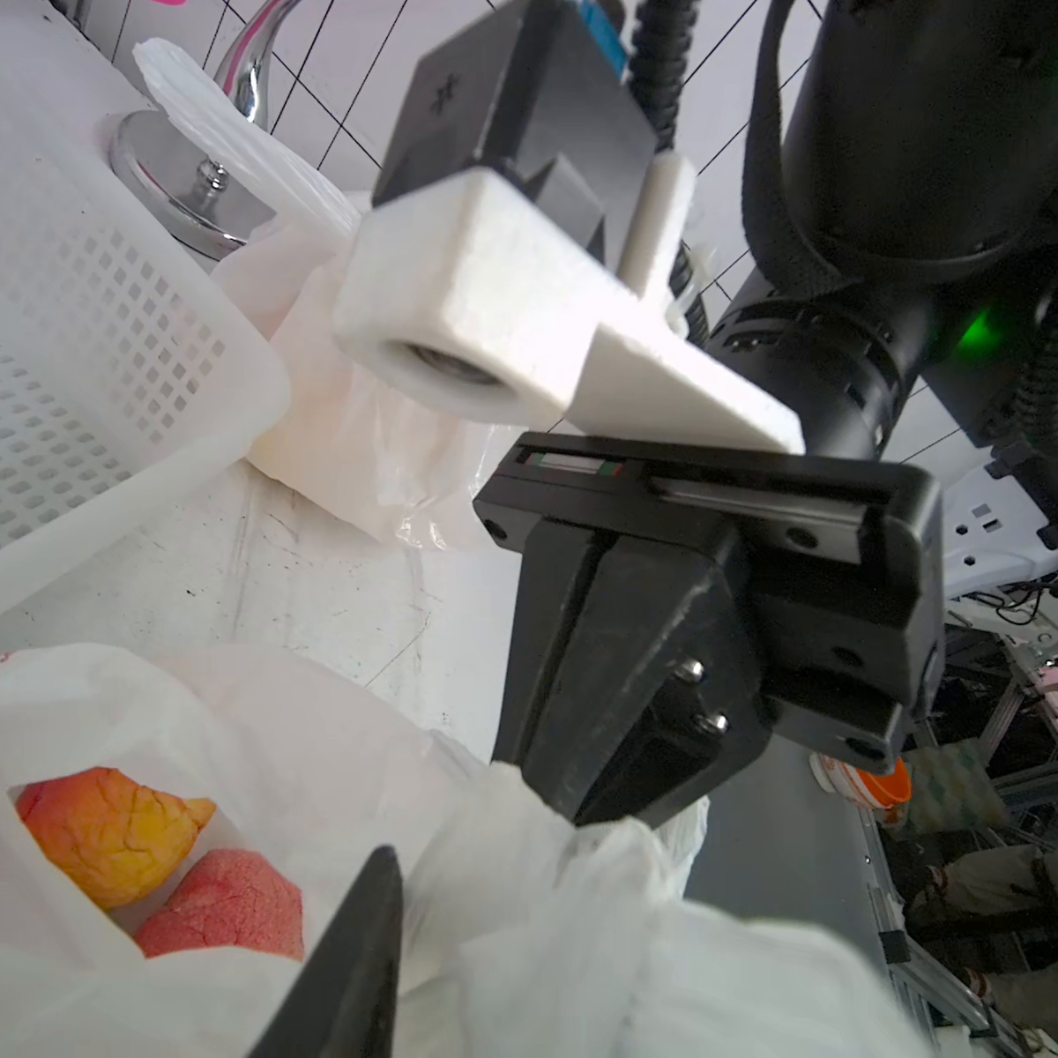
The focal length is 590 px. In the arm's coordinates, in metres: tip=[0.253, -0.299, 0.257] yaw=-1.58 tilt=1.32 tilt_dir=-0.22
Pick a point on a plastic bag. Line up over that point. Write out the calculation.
Plastic bag: pixel (388, 460)
Where the gripper would land: (86, 1028)
Offset right in the picture ~ 0.042 m
Offset up in the picture ~ 0.255 m
Picture right, in the arm's axes = (cos(yaw), sin(yaw)) = (cos(-1.58), sin(-1.58)) = (-0.009, -1.000)
Picture up, in the arm's axes = (-sin(yaw), cos(yaw)) = (1.000, -0.009)
Move = offset right * picture right + offset up * picture up = 0.042 * (-0.009, -1.000) + 0.255 * (1.000, -0.009) = (0.255, -0.044) m
Goal = tip + move = (0.253, -0.299) + (0.255, -0.044) = (0.508, -0.343) m
Distance to move = sqrt(0.255**2 + (-0.044)**2) = 0.259 m
Already lined up (within 0.02 m)? 0.259 >= 0.02, so no
